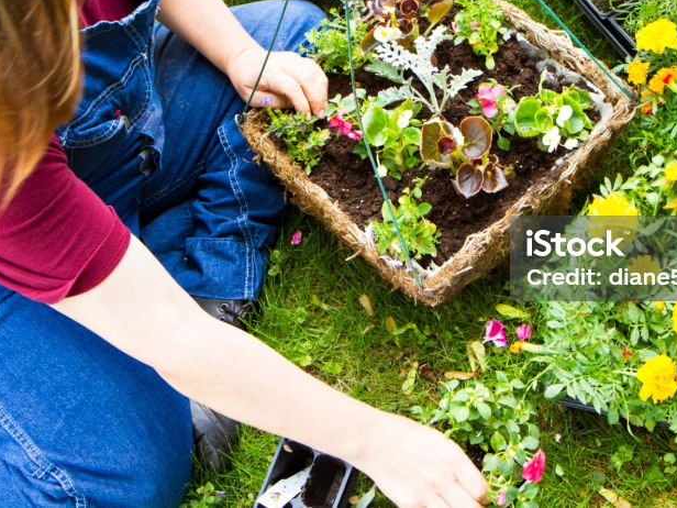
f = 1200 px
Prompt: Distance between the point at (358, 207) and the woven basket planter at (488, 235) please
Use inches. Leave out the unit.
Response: 6

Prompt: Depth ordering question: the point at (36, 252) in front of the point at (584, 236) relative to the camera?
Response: yep

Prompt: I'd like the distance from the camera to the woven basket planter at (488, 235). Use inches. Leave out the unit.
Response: 47

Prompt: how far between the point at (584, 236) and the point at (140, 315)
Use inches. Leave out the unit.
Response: 17

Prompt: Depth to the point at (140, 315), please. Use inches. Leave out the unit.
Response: 42

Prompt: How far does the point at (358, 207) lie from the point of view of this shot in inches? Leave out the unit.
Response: 50

